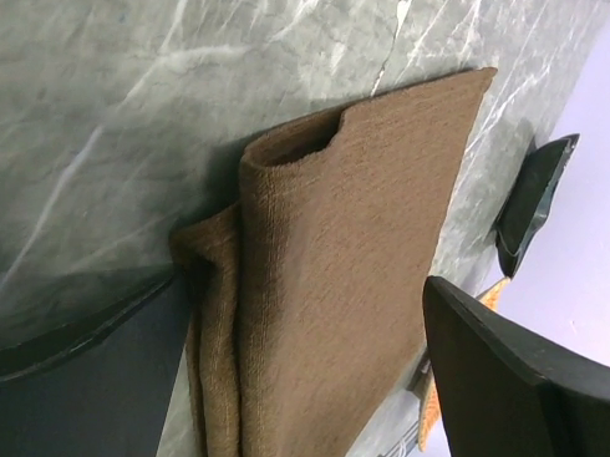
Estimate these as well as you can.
To grasp the brown cloth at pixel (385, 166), the jaws have to slide right.
Relative to the camera, the brown cloth sits at a depth of 238 millimetres.
